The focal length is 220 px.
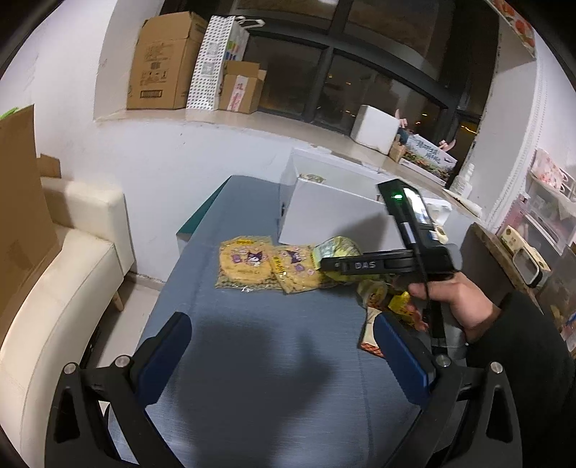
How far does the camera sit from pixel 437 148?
0.724 meters

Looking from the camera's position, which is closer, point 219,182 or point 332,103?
point 219,182

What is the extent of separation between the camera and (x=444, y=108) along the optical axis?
0.778 metres

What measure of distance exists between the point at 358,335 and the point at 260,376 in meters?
0.143

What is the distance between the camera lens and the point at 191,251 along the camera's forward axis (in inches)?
12.14

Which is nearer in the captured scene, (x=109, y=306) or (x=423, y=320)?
(x=423, y=320)

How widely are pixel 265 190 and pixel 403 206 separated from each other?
0.371 metres

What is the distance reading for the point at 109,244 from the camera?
0.590m

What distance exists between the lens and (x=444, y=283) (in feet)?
0.586

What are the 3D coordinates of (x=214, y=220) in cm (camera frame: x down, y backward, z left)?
(-5.1, -37.9, 12.3)

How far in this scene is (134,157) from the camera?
521mm

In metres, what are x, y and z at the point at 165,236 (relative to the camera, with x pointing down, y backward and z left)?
(-0.045, -0.706, 0.421)

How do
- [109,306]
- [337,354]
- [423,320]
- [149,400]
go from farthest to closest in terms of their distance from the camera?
[109,306] > [337,354] > [423,320] > [149,400]

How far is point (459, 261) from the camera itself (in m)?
0.176

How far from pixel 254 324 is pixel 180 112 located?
69.4 cm

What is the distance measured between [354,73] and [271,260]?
40.87 inches

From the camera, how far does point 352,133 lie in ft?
2.888

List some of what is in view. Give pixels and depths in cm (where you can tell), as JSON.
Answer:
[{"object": "table", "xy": [259, 345], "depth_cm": 22.7}, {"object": "sofa", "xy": [61, 287]}]
